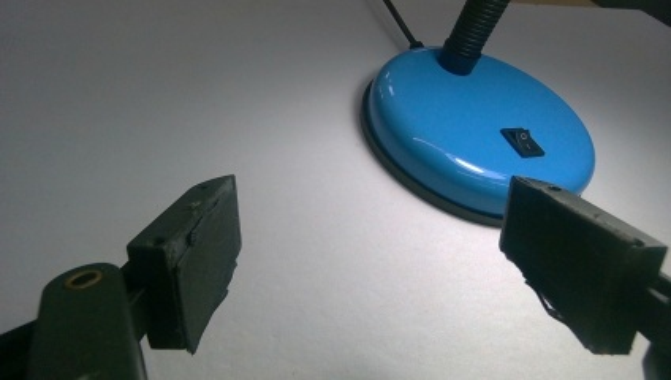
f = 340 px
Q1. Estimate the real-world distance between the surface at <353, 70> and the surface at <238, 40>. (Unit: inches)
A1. ~3.3 in

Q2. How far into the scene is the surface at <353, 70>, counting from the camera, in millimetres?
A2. 244 mm from the camera.

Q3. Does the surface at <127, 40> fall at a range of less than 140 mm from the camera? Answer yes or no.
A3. no

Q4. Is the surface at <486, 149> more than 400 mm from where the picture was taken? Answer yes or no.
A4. no

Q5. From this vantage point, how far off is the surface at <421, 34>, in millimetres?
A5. I'd say 304 mm.

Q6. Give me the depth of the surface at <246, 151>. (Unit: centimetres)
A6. It's about 17.6 cm away.

